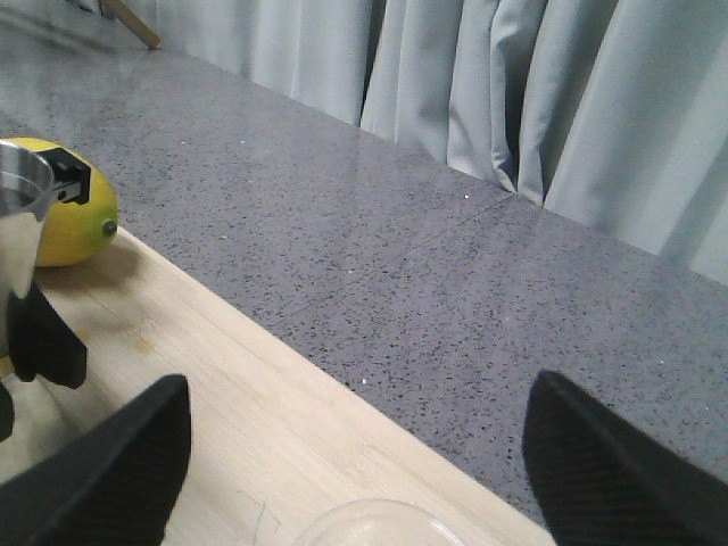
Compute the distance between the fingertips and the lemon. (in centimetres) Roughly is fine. 21 centimetres.
